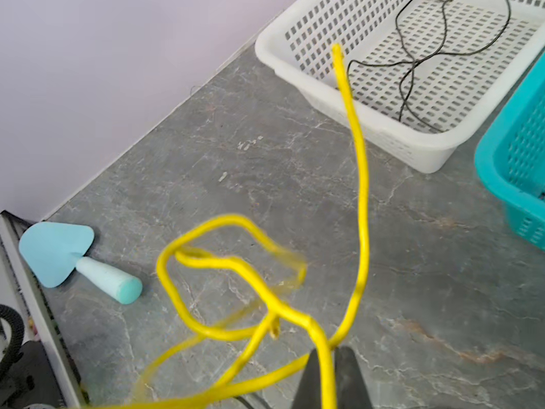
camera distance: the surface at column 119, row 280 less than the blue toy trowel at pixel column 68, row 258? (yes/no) yes
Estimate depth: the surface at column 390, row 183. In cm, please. 36.1
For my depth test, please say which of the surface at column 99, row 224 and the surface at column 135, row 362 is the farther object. surface at column 99, row 224
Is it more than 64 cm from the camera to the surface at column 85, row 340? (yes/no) no
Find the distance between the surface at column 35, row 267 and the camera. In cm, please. 46.9
